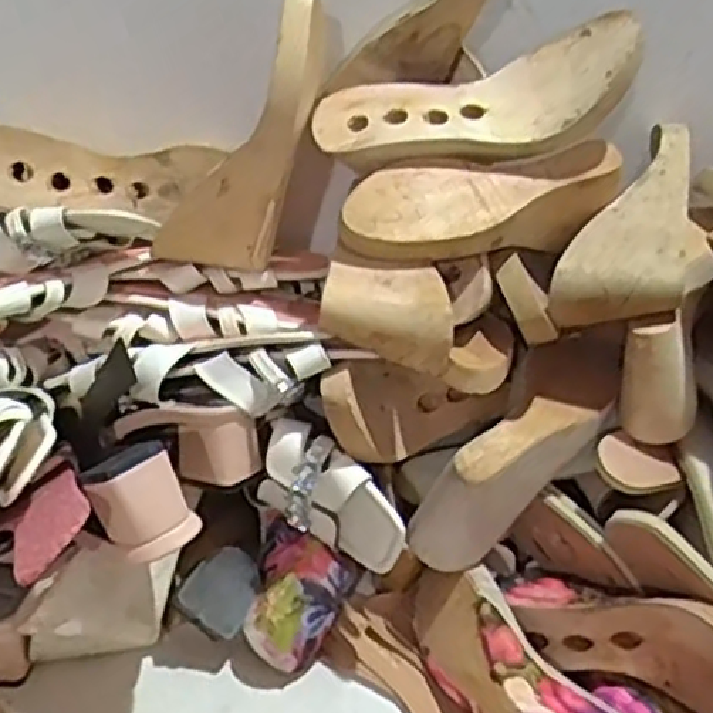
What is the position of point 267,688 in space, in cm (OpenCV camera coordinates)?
(-6.6, 24.8, 68.2)

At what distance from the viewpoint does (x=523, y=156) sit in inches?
26.14

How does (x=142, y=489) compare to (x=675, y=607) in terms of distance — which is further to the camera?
(x=675, y=607)

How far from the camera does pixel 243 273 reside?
720mm

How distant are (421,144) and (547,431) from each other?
23.0cm

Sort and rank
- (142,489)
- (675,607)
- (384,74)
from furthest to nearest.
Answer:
(384,74)
(675,607)
(142,489)

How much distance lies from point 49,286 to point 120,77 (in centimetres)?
21.5

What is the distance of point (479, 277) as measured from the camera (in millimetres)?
656

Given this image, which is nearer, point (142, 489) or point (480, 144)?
point (142, 489)

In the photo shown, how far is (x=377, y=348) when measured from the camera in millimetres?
621

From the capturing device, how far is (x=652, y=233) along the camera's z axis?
67.9 centimetres

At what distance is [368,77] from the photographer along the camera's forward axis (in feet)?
2.257

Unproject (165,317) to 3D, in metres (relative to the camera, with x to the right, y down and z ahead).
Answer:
(-0.149, -0.030, 0.710)

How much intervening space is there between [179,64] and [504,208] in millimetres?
310

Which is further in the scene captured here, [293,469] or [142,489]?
[293,469]

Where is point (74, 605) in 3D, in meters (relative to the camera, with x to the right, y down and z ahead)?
(-0.190, 0.168, 0.613)

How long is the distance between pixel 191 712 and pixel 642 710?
32.3 cm

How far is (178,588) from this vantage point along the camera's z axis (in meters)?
0.682

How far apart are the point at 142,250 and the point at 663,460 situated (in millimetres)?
439

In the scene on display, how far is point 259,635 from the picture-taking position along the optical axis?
67.2cm

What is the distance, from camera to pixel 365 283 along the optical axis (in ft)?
2.052

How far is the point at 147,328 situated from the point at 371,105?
243mm

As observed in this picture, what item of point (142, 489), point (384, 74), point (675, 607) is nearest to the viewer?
point (142, 489)
